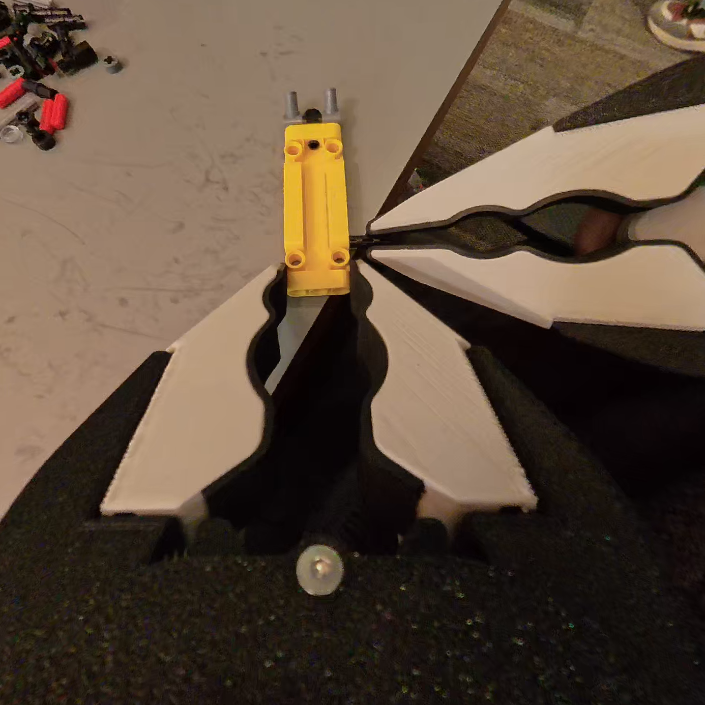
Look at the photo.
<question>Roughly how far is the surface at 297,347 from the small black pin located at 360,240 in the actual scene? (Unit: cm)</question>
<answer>about 4.7 centimeters</answer>
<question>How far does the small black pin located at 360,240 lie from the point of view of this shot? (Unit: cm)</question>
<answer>about 15.2 centimeters</answer>
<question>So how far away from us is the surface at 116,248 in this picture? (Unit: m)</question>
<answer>about 0.148 meters</answer>
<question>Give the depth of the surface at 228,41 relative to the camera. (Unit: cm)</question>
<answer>about 17.2 centimeters</answer>
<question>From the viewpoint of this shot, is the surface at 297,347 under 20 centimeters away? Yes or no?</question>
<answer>yes</answer>
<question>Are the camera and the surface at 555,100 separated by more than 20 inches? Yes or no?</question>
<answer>yes</answer>
